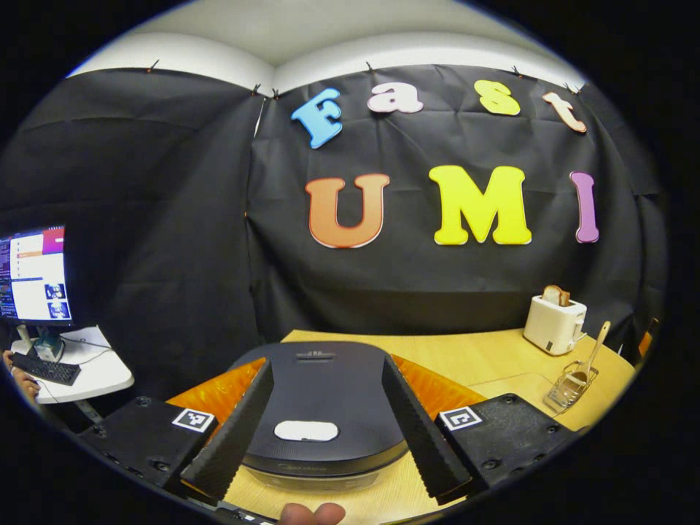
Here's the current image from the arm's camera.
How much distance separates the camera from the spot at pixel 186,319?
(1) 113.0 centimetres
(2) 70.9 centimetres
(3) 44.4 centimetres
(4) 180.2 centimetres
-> 2
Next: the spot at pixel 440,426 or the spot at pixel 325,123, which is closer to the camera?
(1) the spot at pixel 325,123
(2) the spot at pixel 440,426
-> 2
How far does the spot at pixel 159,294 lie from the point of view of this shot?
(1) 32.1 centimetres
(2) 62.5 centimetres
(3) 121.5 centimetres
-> 2
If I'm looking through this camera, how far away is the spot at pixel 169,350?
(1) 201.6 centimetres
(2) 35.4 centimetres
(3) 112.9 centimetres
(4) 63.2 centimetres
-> 4
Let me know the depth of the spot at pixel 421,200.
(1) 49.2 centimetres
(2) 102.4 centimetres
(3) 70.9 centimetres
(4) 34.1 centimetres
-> 3
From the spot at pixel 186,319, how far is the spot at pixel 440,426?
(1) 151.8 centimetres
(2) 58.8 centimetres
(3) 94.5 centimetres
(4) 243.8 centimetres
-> 3
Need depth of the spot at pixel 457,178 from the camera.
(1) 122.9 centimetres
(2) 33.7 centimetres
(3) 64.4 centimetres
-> 3
